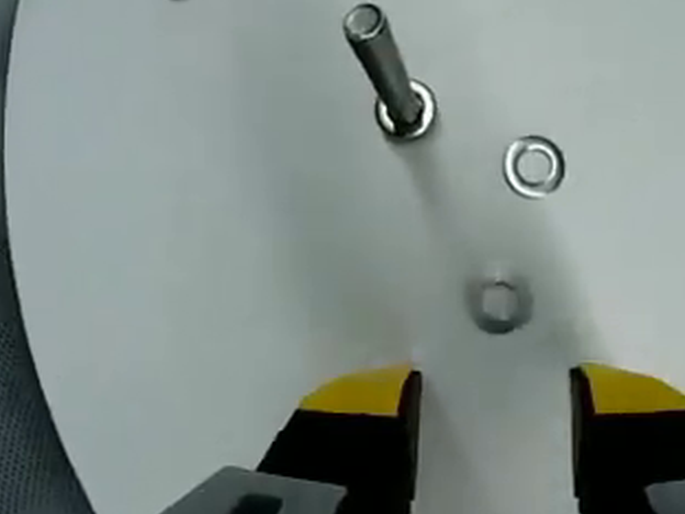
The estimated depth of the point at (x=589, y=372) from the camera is 0.10 metres.
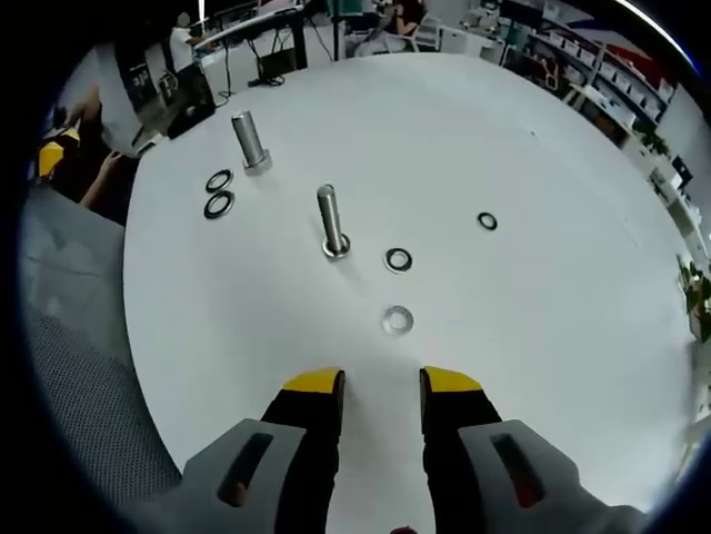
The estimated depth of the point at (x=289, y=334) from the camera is 0.14 metres.
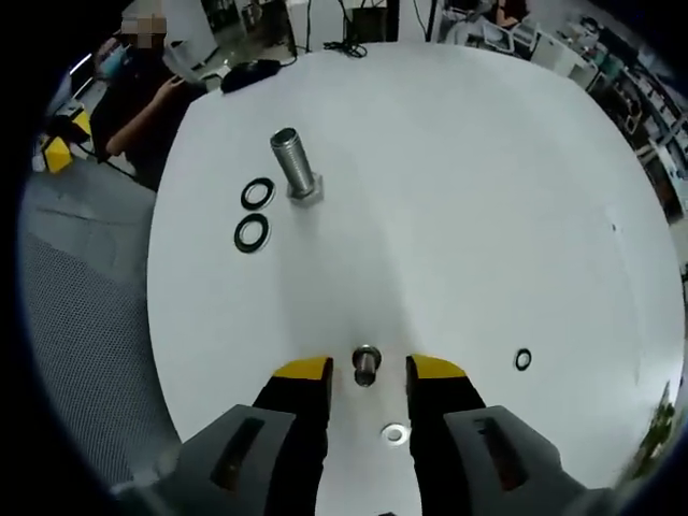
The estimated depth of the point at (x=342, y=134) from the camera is 0.21 metres.
